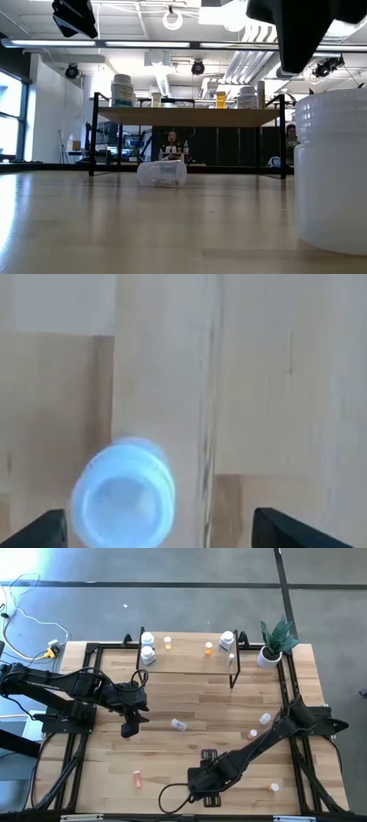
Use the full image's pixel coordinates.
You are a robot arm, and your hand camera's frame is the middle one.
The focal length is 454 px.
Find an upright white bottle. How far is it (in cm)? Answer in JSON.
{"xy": [122, 499], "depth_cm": 13.1}
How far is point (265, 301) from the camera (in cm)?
18.1
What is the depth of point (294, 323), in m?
0.181
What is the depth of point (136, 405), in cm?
18.9
